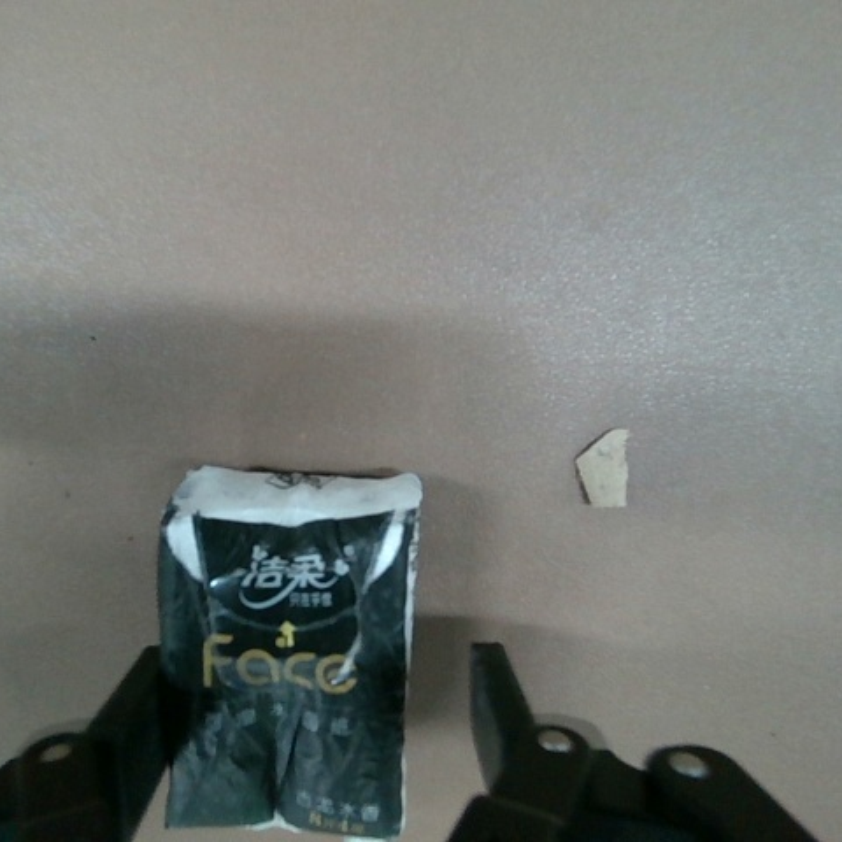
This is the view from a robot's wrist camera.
Prompt: hey, in this photo is the pale scrap near (602, 467) on the left or right side of the black wrapper near (290, 649)?
Response: right

Prompt: If the robot picked up the black wrapper near (290, 649) and carried it over to the pale scrap near (602, 467), would it move up or down in the image?
Response: up

